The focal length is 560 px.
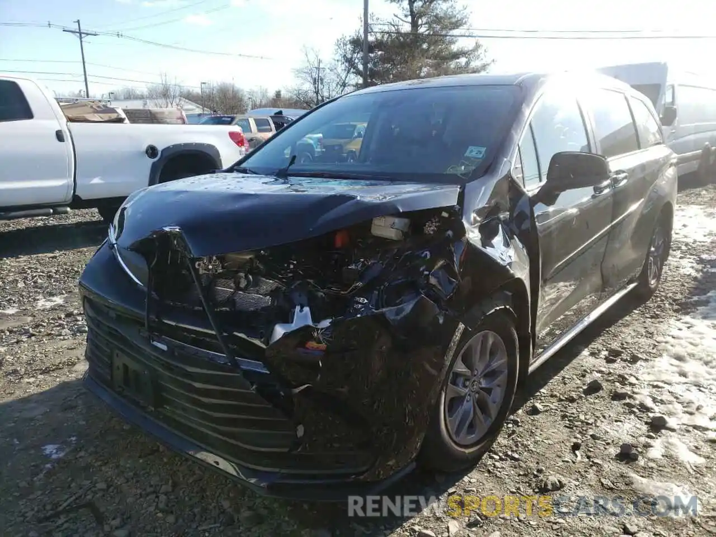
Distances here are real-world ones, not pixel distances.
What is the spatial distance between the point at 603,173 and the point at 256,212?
1.72m

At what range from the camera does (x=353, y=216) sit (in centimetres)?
203

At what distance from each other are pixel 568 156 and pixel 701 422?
1.62 m

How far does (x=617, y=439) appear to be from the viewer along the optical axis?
9.39 feet

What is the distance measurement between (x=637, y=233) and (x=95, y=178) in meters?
6.04

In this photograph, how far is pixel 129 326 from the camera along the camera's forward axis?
7.71ft

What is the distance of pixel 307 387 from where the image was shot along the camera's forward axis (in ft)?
6.29

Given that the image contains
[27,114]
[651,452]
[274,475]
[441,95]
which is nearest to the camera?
[274,475]

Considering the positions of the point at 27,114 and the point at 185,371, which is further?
the point at 27,114

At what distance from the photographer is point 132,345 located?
7.61ft

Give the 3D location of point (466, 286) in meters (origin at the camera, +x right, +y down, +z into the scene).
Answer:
(0.43, 0.07, 2.25)

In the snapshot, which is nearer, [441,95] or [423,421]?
[423,421]

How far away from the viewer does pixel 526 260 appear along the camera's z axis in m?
2.64

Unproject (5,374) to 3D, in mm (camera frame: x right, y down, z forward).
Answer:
(-2224, 669, 3559)

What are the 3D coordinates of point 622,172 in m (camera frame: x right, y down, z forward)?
(1.76, -0.64, 3.74)

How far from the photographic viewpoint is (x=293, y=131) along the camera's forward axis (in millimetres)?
3748

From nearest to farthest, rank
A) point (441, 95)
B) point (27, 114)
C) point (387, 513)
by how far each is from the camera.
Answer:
point (387, 513)
point (441, 95)
point (27, 114)

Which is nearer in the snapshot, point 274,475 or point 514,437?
point 274,475

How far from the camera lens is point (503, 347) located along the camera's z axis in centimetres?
265

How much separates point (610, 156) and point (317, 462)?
2.90 metres

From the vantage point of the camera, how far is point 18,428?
9.64 feet

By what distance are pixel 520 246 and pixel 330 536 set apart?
1493 millimetres

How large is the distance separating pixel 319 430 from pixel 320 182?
4.11ft
